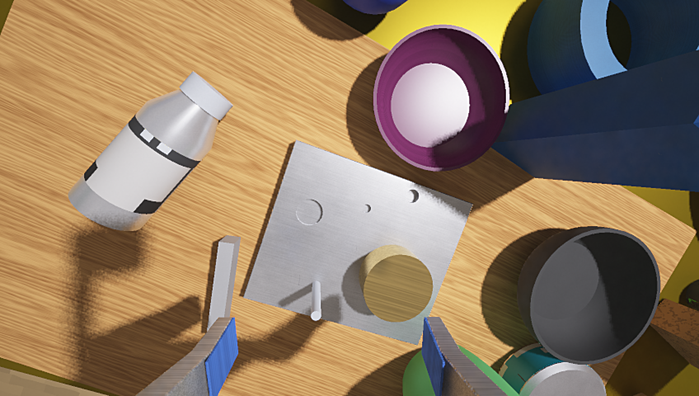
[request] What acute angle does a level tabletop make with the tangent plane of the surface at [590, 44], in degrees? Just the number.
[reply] 0
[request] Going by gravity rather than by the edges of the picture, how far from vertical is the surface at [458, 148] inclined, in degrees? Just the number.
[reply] 44
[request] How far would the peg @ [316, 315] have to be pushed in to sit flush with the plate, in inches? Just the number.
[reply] 2
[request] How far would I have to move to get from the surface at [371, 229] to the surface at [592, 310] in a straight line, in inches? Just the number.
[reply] 9
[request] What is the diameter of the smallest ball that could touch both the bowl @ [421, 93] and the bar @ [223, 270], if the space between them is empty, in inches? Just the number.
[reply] 5
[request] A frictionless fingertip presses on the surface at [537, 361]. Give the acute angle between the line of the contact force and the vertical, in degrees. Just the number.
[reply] 90
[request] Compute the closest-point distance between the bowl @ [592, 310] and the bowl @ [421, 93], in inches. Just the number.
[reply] 4
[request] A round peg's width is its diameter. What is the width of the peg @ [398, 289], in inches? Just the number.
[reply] 2
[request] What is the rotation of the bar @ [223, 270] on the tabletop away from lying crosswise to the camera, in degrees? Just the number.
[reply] 80
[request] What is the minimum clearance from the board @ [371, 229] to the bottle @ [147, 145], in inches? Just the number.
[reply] 2
